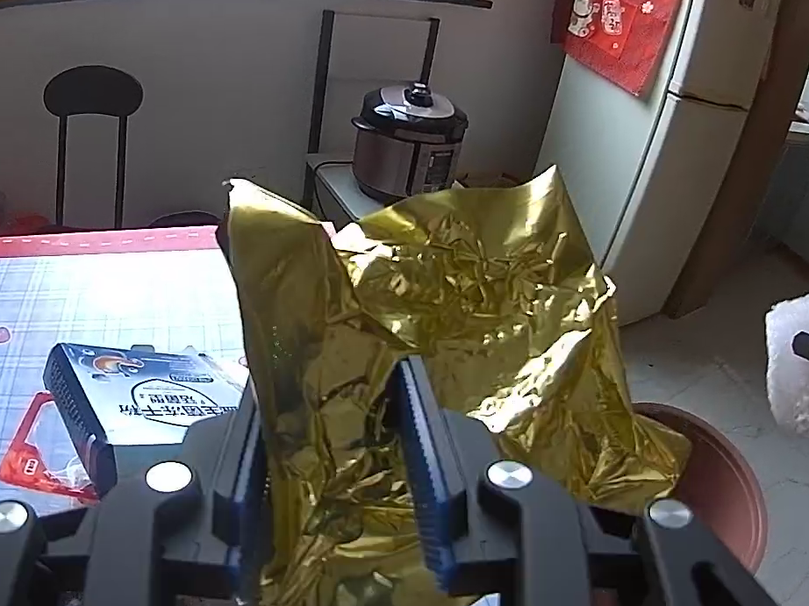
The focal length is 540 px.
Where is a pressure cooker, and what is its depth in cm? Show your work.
Location: (411, 130)
Edges: (356, 142), (461, 142)
Size in the image = 461 - 356 = 105 px
Real size: about 26.1 cm
Distance from the camera = focal length * real size / size in the image = 540 * 26.1 / 105 = 134.2 cm
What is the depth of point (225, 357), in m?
0.501
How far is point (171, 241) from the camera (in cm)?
64.7
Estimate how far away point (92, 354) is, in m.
0.336
